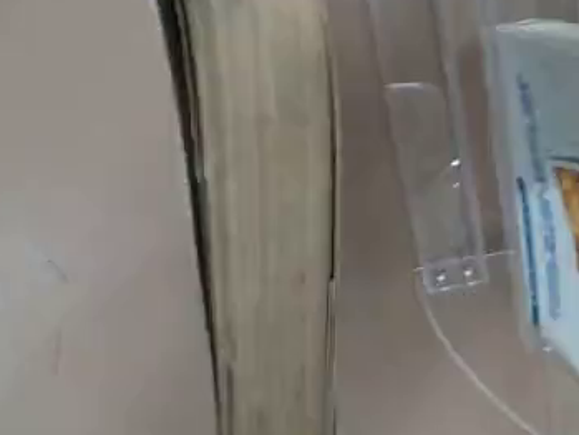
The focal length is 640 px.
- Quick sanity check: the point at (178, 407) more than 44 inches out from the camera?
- no
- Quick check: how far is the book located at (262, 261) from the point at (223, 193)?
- It's about 0.4 inches.
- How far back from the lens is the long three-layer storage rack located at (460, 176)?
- It's about 16.8 inches away.
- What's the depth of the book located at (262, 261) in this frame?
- Close to 3.2 inches.
